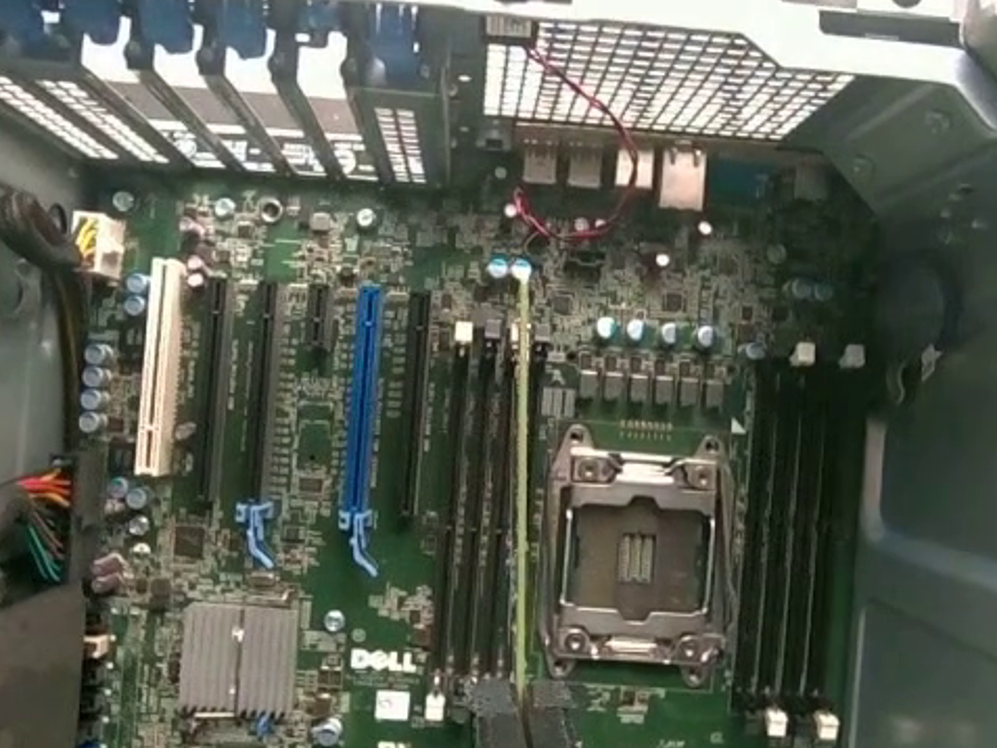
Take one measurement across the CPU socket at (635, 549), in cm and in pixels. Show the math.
Actual size ≈ 8.4 cm
Opposite edges: (628, 661), (642, 455)
Apparent size = √((642 − 628)² + (661 − 455)²) = 206 px
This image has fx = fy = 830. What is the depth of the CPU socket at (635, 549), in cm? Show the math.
Depth = focal length × actual size / apparent size = 830 × 8.4 / 206 = 33.8 cm
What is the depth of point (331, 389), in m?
0.338
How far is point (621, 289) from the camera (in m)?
0.340
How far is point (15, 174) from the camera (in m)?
0.289
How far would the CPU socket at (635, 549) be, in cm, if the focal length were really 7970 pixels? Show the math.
Depth = focal length × actual size / apparent size = 7970 × 8.4 / 206 = 325.0 cm
